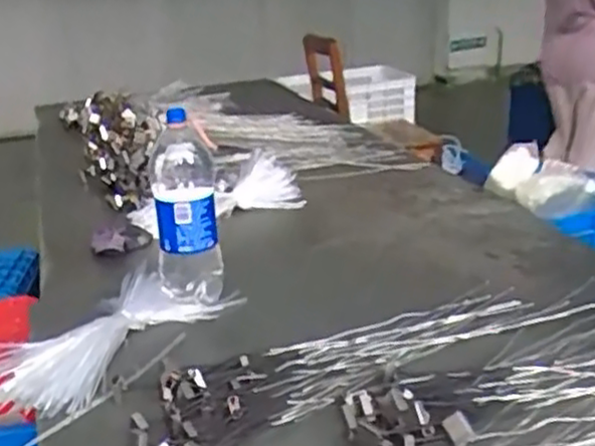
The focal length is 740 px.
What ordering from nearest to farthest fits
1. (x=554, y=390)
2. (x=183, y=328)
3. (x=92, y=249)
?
1. (x=554, y=390)
2. (x=183, y=328)
3. (x=92, y=249)

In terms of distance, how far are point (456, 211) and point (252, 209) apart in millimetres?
457

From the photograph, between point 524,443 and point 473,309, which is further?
point 473,309

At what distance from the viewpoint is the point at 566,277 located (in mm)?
1186

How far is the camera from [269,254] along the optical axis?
5.504ft

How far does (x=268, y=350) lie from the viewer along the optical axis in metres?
1.08

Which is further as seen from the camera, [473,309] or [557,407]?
[473,309]

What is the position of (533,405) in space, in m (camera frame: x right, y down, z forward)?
(0.288, 0.223, 0.913)

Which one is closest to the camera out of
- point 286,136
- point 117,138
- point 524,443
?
point 524,443

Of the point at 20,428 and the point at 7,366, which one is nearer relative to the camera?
the point at 7,366

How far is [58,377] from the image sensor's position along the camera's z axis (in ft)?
3.27

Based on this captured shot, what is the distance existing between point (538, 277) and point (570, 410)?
13.07 inches

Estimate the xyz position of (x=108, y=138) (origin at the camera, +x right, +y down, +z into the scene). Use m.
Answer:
(-0.480, -0.215, 1.844)

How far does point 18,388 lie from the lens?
99.8 centimetres

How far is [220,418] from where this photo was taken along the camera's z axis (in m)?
0.92

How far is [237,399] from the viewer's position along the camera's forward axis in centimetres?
91.7

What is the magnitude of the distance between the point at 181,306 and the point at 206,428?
1.092ft

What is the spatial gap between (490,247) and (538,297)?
275 millimetres

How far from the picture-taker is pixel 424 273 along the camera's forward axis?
1.49m

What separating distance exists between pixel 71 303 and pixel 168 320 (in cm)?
30.4

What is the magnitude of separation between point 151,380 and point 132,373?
51 mm

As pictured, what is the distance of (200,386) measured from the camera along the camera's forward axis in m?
0.95

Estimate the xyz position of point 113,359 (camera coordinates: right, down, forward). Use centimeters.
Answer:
(-27.0, 19.9, 106.7)
